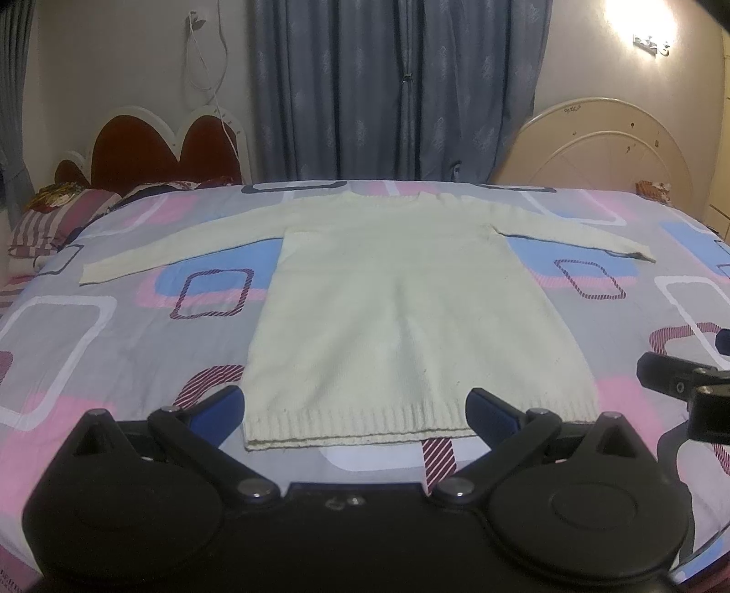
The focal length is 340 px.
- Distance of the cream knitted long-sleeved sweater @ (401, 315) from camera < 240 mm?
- No
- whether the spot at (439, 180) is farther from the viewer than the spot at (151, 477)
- Yes
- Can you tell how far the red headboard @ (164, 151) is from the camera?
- Looks like 1394 mm.
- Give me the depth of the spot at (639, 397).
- Around 263 mm.
